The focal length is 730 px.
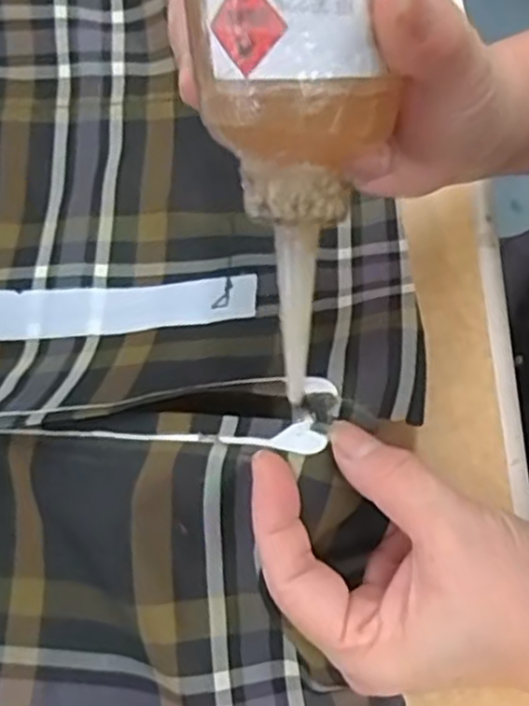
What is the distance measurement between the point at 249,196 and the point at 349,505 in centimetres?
10.7

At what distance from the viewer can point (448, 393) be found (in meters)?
0.300

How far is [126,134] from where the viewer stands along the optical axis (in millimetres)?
382

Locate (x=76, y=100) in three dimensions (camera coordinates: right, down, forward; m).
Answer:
(-0.090, -0.122, 0.392)

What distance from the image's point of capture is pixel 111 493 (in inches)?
10.70

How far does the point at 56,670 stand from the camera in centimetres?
27.9

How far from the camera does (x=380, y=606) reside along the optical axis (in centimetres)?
22.0

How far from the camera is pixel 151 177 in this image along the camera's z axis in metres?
0.369

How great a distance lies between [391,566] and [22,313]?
7.86 inches

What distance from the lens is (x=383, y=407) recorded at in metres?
0.260

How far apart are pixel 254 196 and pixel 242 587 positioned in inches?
5.38

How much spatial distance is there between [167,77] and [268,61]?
21.8cm

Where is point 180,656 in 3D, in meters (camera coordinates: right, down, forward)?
(-0.029, 0.108, 0.252)

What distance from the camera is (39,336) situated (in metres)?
0.338

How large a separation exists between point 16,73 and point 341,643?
328 millimetres

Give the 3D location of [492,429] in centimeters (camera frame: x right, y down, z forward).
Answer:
(9.5, 3.2, 29.2)

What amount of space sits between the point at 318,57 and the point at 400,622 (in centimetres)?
15.8

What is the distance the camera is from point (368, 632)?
214 mm
